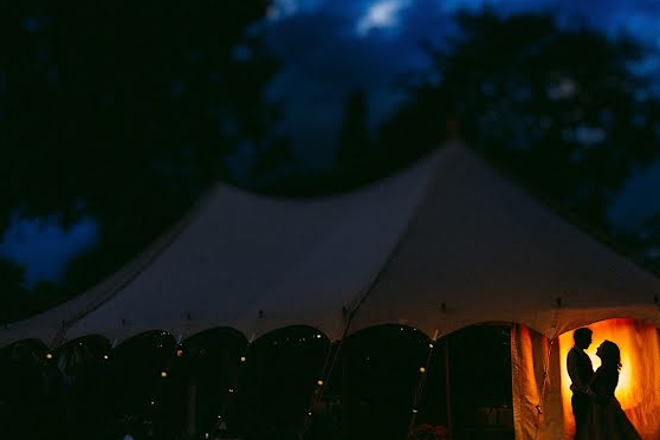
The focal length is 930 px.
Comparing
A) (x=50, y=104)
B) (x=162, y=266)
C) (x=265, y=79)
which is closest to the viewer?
(x=162, y=266)

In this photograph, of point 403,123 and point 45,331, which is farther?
point 403,123

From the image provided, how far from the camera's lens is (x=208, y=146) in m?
20.3

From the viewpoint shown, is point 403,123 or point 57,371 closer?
point 57,371

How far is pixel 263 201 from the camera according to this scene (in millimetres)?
13669

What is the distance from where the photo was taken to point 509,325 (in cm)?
1074

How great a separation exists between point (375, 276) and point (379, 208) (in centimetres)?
238

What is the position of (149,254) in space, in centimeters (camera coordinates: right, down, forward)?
(-240, 47, 1267)

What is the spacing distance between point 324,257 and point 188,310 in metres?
1.66

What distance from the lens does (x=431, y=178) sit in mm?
11093

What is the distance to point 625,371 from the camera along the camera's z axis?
10.0 m

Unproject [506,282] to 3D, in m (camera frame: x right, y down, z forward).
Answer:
(1.74, 0.61, 9.04)

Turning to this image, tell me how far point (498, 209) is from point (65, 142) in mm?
10004

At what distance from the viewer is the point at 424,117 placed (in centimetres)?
2948

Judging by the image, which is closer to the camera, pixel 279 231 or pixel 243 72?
pixel 279 231

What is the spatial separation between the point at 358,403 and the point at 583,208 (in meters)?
18.3

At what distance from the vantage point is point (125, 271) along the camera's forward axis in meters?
12.5

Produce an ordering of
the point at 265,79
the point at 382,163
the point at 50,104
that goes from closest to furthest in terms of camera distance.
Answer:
the point at 50,104 → the point at 265,79 → the point at 382,163

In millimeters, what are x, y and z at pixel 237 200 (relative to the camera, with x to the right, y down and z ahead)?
(-1347, -283, 13761)

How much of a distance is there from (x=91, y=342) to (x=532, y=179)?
1788cm

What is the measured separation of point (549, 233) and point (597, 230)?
95 centimetres

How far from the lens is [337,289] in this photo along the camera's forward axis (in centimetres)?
937

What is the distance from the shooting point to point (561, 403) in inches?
380
